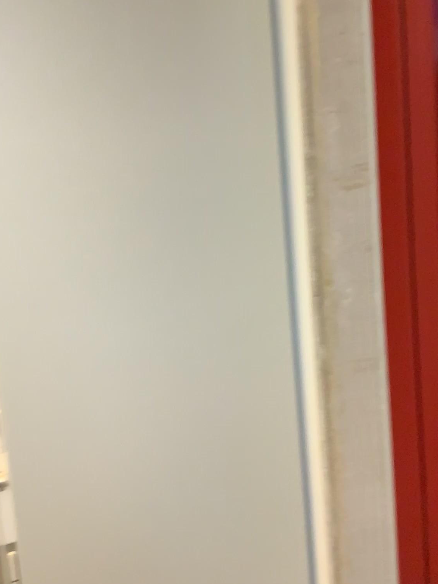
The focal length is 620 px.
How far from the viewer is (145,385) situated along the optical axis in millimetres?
1011

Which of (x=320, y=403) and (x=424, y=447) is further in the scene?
(x=320, y=403)

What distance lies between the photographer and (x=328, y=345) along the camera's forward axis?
1.04 metres

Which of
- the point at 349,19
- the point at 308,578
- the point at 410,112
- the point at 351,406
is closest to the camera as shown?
the point at 410,112

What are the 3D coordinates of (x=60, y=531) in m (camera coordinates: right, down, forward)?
(-0.24, 0.37, 0.98)

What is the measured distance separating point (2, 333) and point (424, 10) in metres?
0.77

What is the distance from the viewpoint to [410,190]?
91 centimetres

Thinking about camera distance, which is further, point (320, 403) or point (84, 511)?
point (320, 403)

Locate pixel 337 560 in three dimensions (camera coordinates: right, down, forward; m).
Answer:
(0.21, 0.47, 1.10)

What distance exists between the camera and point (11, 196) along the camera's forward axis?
0.90m

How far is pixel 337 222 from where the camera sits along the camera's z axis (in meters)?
1.00

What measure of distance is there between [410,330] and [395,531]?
35 centimetres

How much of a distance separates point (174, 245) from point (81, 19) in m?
0.37

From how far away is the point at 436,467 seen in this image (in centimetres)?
95

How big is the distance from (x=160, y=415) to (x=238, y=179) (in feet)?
1.36

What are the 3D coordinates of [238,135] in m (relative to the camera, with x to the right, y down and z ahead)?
(0.03, -0.26, 1.03)

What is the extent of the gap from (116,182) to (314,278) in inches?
14.4

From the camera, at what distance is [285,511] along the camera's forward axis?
3.74 feet

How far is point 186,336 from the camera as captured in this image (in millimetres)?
1029

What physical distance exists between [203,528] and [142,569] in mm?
117

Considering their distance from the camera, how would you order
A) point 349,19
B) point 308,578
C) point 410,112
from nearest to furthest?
1. point 410,112
2. point 349,19
3. point 308,578

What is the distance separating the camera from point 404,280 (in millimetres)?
955

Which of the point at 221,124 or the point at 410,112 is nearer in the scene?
the point at 410,112
